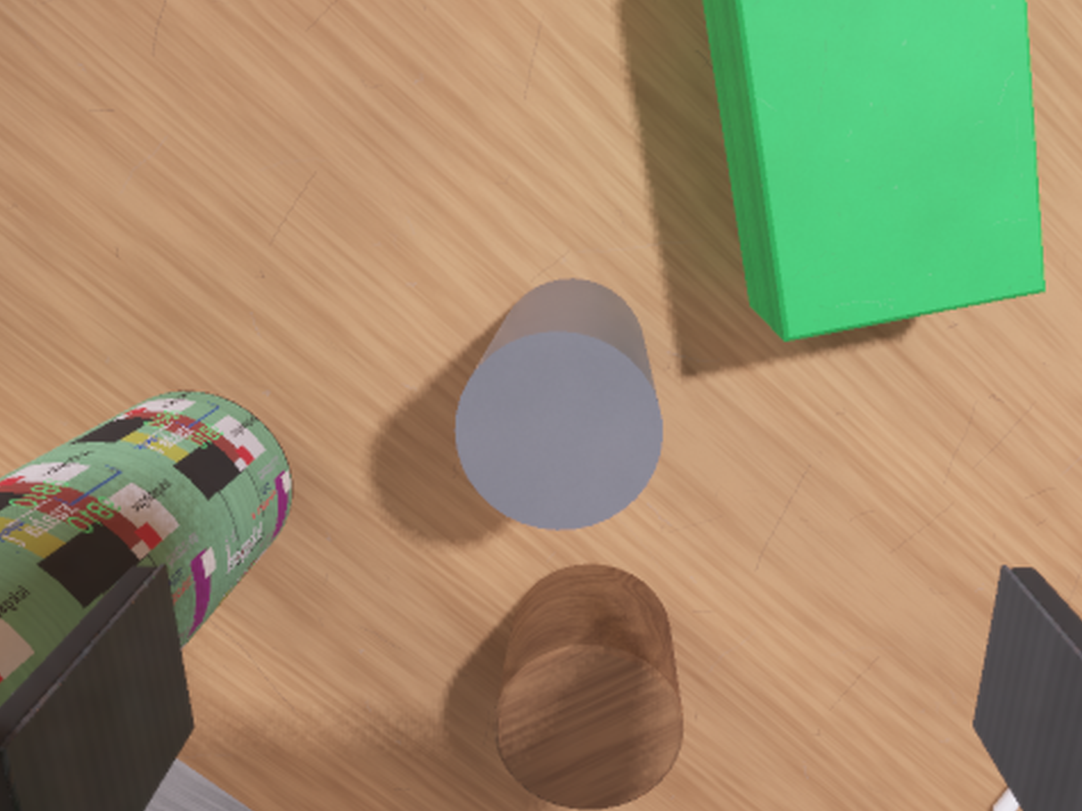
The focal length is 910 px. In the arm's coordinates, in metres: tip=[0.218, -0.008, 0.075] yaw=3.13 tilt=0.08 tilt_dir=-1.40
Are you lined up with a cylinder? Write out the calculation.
Cylinder: at (561, 408)
Going straight down, the gripper lands at: (592, 463)
Offset right in the image ~ -0.006 m
Offset up in the image ~ 0.012 m
Image right, in the arm's axes = (cos(yaw), sin(yaw)) = (cos(3.13), sin(3.13)) = (-1.000, 0.012)
Image up, in the arm's axes = (-sin(yaw), cos(yaw)) = (-0.012, -1.000)
Move = offset right * image right + offset up * image up = -0.006 * (-1.000, 0.012) + 0.012 * (-0.012, -1.000) = (0.006, -0.012) m
Goal = tip + move = (0.218, -0.008) + (0.006, -0.012) = (0.224, -0.020) m
Distance to move = sqrt(0.006**2 + (-0.012)**2) = 0.013 m
Lined up (within 0.02 m)? 0.013 < 0.02, so yes
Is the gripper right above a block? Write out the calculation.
Block: at (878, 156)
Going straight down, the gripper lands at: (592, 463)
Offset right in the image ~ 0.058 m
Offset up in the image ~ 0.059 m
Image right, in the arm's axes = (cos(yaw), sin(yaw)) = (cos(3.13), sin(3.13)) = (-1.000, 0.012)
Image up, in the arm's axes = (-sin(yaw), cos(yaw)) = (-0.012, -1.000)
Move = offset right * image right + offset up * image up = 0.058 * (-1.000, 0.012) + 0.059 * (-0.012, -1.000) = (-0.059, -0.058) m
Goal = tip + move = (0.218, -0.008) + (-0.059, -0.058) = (0.159, -0.066) m
Distance to move = sqrt((-0.059)**2 + (-0.058)**2) = 0.083 m
Lined up (within 0.02 m)? 0.083 >= 0.02, so no
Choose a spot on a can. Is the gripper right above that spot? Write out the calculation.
Can: at (71, 543)
Going straight down, the gripper lands at: (592, 463)
Offset right in the image ~ -0.095 m
Offset up in the image ~ -0.010 m
Image right, in the arm's axes = (cos(yaw), sin(yaw)) = (cos(3.13), sin(3.13)) = (-1.000, 0.012)
Image up, in the arm's axes = (-sin(yaw), cos(yaw)) = (-0.012, -1.000)
Move = offset right * image right + offset up * image up = -0.095 * (-1.000, 0.012) + (-0.010) * (-0.012, -1.000) = (0.095, 0.009) m
Goal = tip + move = (0.218, -0.008) + (0.095, 0.009) = (0.313, 0.001) m
Distance to move = sqrt(0.095**2 + 0.009**2) = 0.095 m
Lined up (within 0.02 m)? 0.095 >= 0.02, so no
